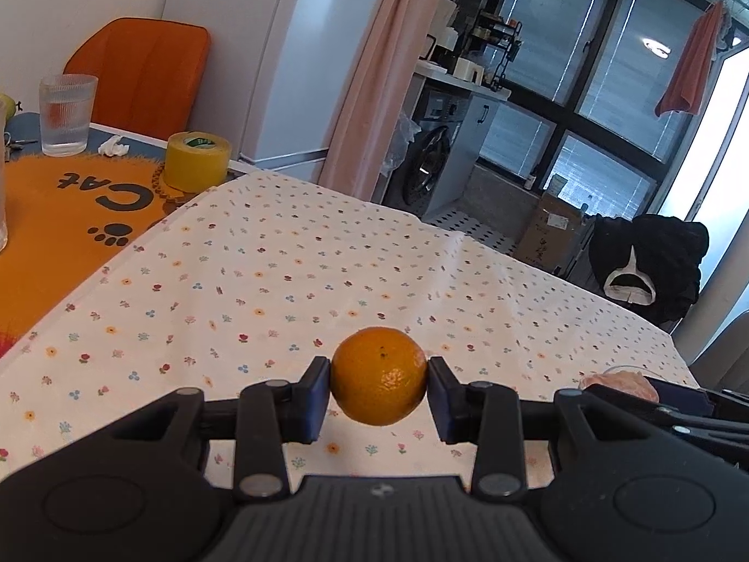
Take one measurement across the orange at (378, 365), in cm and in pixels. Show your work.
True size ~ 3.6 cm
Opposite edges: (377, 425), (379, 326)
Size in the image = sqrt((379 - 377)**2 + (425 - 326)**2) = 99 px
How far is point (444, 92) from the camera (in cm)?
167.1
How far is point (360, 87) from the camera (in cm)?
111.1
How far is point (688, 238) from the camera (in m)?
1.07
